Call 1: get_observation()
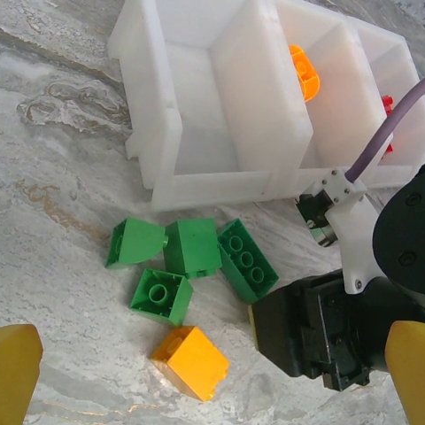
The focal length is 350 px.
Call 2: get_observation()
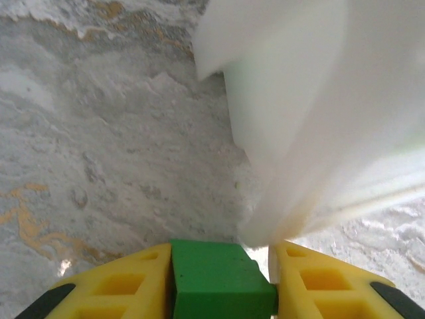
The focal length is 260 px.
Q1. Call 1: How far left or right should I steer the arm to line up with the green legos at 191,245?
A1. Left 1.4cm.

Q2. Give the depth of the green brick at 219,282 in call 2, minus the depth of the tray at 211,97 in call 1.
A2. -26.7cm.

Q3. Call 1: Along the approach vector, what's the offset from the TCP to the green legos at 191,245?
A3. 14.9cm.

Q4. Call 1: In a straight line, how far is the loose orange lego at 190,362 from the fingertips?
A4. 15.1cm.

